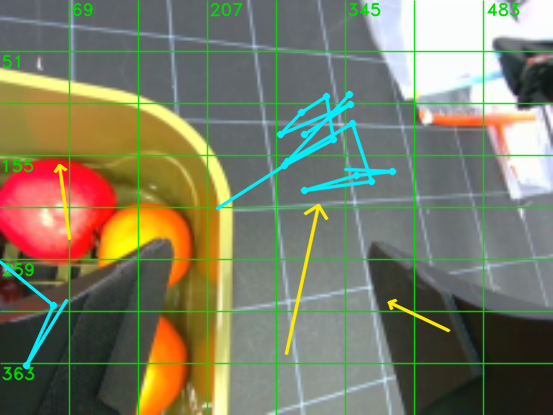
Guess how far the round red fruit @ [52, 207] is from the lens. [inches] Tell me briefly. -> It's roughly 9.2 in from the lens.
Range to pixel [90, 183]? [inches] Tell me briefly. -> It's about 9.8 in away.
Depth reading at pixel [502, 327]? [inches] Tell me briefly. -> Its depth is about 2.5 in.
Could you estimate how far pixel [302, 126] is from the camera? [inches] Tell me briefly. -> Estimated at 17.2 in.
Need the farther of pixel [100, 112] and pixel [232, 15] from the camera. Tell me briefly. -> Pixel [232, 15] sits farther back.
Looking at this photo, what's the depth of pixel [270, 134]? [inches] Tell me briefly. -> 16.4 in.
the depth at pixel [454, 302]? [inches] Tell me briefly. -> Estimated at 3.2 in.
